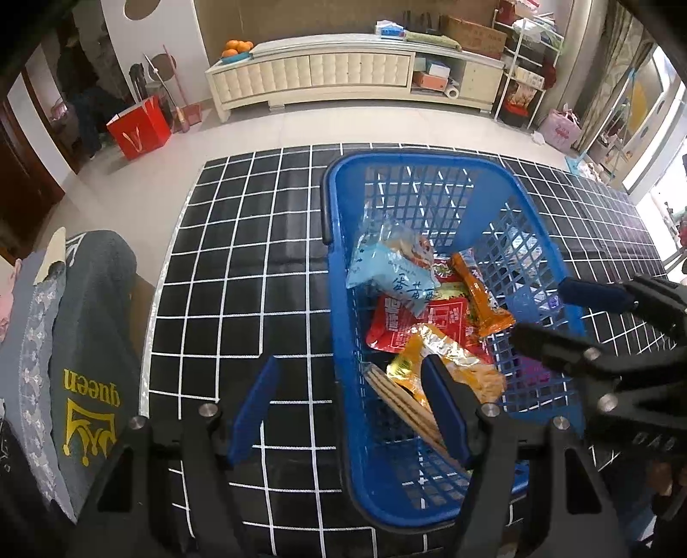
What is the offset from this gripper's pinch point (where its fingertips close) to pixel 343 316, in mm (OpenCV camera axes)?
(-2, -19, 10)

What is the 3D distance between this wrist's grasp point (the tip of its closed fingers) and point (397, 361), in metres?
0.101

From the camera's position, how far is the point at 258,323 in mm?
272

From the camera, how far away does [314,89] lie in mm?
1165

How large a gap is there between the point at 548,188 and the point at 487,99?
1.405 m

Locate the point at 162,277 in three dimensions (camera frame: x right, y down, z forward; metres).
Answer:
(-0.255, -0.015, 0.297)

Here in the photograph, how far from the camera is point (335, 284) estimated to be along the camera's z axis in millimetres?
148

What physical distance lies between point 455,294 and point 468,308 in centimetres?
2.1

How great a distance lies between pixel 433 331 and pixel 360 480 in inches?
5.77

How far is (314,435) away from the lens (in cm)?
22.3

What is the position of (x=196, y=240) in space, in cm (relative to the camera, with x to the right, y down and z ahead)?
(-21.3, -6.7, 32.3)

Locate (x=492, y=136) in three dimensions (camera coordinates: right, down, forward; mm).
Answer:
(848, -887, 1180)

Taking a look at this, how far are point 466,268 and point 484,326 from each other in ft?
0.212

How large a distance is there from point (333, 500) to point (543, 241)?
0.296m

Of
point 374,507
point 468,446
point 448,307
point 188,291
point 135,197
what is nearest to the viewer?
point 468,446

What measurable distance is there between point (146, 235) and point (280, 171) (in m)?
0.949

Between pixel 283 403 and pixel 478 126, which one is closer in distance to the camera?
pixel 283 403

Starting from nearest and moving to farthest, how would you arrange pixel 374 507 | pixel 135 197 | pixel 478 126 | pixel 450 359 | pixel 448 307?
pixel 374 507, pixel 450 359, pixel 448 307, pixel 135 197, pixel 478 126

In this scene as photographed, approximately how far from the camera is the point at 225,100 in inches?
44.22

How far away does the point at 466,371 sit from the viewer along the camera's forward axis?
18.8cm

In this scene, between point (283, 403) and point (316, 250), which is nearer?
point (283, 403)

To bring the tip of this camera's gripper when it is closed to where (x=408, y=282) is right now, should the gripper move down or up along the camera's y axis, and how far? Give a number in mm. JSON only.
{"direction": "up", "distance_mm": 40}

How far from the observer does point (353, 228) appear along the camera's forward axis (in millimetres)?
240

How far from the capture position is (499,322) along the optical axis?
0.693 feet

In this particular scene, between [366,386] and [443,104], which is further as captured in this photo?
[443,104]

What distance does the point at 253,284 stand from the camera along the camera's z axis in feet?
0.960

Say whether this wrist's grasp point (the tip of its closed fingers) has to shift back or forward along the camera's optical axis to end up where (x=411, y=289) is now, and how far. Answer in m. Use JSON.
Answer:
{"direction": "forward", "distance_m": 0.093}
